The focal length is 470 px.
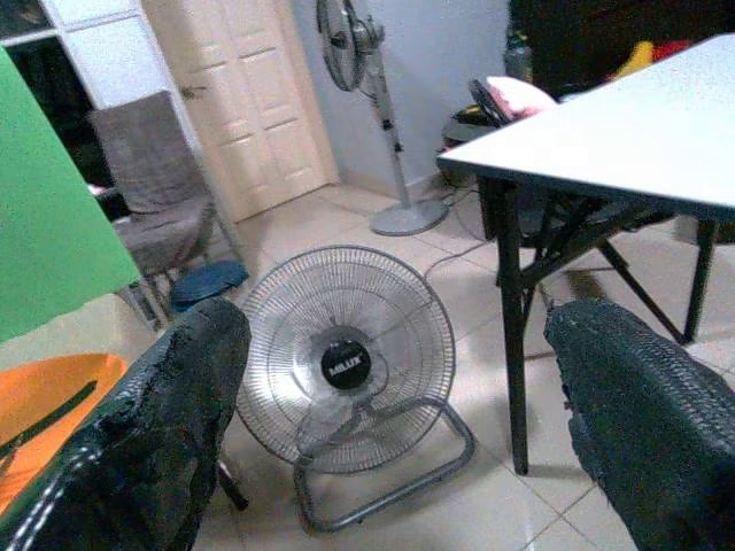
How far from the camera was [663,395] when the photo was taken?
2.60 inches

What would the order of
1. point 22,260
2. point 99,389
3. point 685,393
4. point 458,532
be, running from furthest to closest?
point 458,532, point 22,260, point 99,389, point 685,393

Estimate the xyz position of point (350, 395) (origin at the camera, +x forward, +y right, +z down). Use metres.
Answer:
(0.836, -0.026, 0.223)

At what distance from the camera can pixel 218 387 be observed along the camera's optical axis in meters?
0.077

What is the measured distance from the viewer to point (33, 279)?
1.629 ft

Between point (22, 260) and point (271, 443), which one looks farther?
point (271, 443)

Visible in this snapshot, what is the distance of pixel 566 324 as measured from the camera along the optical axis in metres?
0.092

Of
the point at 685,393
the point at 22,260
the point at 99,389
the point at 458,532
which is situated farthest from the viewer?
the point at 458,532

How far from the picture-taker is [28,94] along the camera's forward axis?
1.578 feet

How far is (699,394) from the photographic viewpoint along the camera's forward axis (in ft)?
0.206

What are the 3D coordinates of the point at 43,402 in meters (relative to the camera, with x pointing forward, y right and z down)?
(0.351, -0.242, 0.099)

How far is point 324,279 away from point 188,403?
2.751ft

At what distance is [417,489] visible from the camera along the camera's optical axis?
92.7 cm

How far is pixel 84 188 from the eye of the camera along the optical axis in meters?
0.510

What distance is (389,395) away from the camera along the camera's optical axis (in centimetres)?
88.0

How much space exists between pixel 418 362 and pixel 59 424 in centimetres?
65.3

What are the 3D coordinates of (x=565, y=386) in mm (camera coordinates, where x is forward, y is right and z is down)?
(94, 41, 23)

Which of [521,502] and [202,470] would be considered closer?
[202,470]

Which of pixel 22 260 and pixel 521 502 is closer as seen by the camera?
pixel 22 260

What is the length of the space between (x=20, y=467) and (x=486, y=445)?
87.2cm

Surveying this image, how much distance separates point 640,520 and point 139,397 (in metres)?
0.079

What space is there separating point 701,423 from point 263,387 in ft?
2.830

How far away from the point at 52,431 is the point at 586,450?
0.353m
